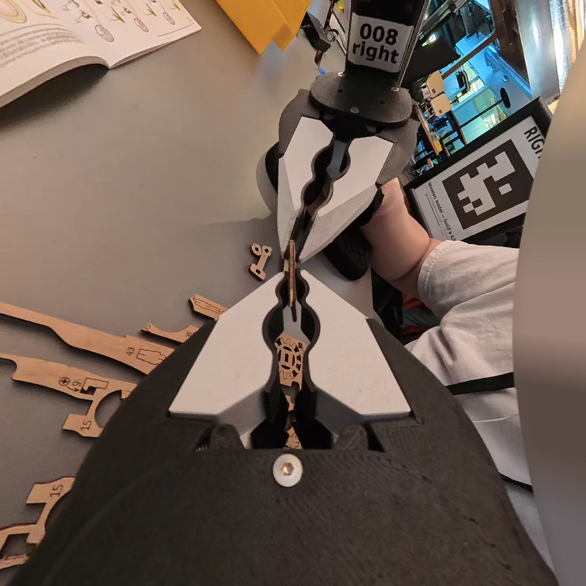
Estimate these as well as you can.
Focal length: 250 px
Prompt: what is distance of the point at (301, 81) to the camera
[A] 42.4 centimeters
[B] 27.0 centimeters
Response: [A] 42.4 centimeters

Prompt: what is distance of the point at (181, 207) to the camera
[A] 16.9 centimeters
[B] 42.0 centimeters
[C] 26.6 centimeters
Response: [A] 16.9 centimeters

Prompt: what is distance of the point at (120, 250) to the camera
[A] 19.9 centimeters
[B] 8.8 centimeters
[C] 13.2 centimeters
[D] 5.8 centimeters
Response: [C] 13.2 centimeters

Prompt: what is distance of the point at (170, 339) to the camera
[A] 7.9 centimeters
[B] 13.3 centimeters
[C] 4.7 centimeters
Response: [B] 13.3 centimeters

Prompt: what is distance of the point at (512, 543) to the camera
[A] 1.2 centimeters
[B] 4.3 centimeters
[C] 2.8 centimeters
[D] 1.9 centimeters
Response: [B] 4.3 centimeters

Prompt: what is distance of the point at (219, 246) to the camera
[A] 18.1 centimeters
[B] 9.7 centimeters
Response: [A] 18.1 centimeters

